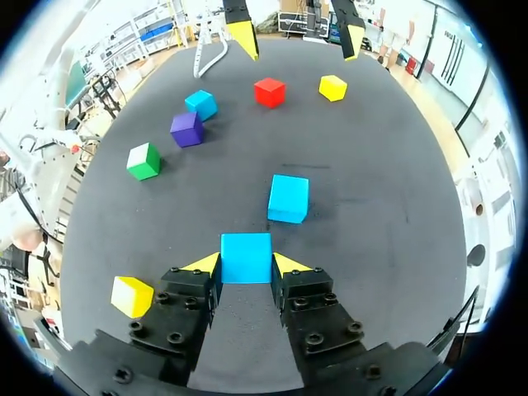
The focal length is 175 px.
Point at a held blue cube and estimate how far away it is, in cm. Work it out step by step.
Pixel: (245, 257)
Endpoints: (221, 259), (272, 257)
Apparent size = √((272 - 221)² + (259 - 257)²) = 51 px
Actual size ≈ 2.9 cm
Depth = focal length · actual size / apparent size = 175 · 2.9 / 51 = 10.0 cm
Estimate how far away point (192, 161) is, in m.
0.19
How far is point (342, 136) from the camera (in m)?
0.19
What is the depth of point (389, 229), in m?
0.14
